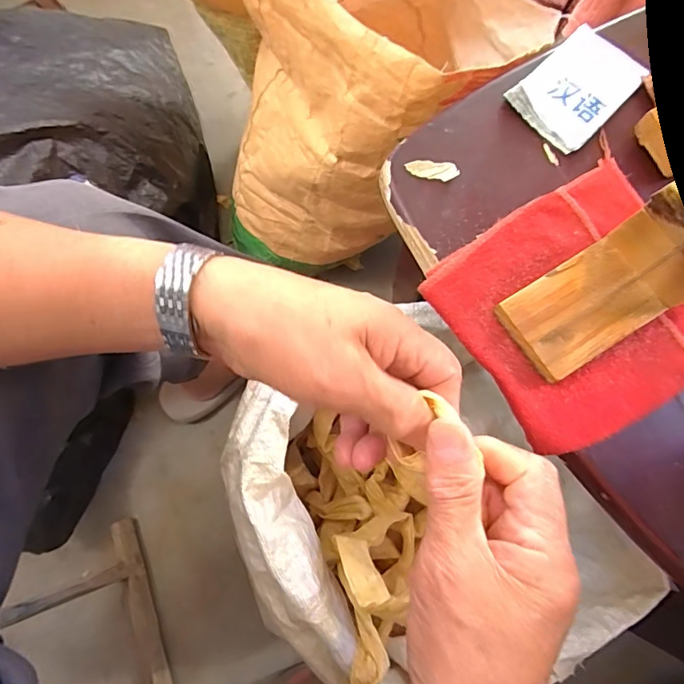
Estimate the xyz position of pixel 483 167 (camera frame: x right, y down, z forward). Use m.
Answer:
(0.103, -0.128, 0.347)

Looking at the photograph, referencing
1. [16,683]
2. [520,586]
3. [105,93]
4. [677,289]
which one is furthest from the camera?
[105,93]

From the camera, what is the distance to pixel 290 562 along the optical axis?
13.13 inches

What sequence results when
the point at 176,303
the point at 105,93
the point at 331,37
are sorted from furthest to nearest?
the point at 105,93
the point at 331,37
the point at 176,303

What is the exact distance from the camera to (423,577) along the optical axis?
0.193 meters

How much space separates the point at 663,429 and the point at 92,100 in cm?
69.8

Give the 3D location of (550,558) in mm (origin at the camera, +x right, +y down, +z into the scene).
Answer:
(84, 87, 191)

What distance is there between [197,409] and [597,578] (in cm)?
55.7

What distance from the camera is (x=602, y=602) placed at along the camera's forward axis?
349 millimetres

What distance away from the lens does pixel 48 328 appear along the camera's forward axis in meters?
0.237

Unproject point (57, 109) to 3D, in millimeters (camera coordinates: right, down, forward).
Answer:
(-335, -273, 557)

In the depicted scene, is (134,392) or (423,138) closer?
(423,138)

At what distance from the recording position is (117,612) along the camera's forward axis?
676mm

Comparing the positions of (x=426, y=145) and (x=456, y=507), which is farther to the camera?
(x=426, y=145)

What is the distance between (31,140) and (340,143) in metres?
0.359

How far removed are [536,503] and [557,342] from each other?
0.127 m

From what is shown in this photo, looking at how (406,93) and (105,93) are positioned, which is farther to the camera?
(105,93)

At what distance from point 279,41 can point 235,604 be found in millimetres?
719

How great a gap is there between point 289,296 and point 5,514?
296 mm

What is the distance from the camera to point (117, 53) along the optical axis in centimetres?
67.9

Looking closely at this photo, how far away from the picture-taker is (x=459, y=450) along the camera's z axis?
0.204 metres

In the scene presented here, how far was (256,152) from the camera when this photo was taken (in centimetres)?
60.3

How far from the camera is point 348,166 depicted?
1.620ft
